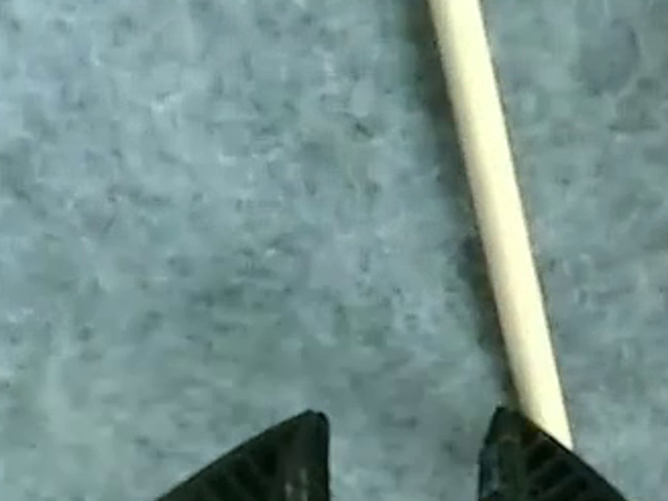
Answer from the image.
From where the picture was taken, the spot at (78, 123) is about five inches away.
Measured from the camera, the spot at (159, 76) is five inches away.
Measured in 3D, the distance from the spot at (159, 76) to the spot at (47, 225) is one inch.
The range from the camera to the spot at (497, 339) is five inches.
The distance from the spot at (78, 123) to the spot at (614, 157) is three inches.
The spot at (387, 233) lies at roughly five inches from the camera.
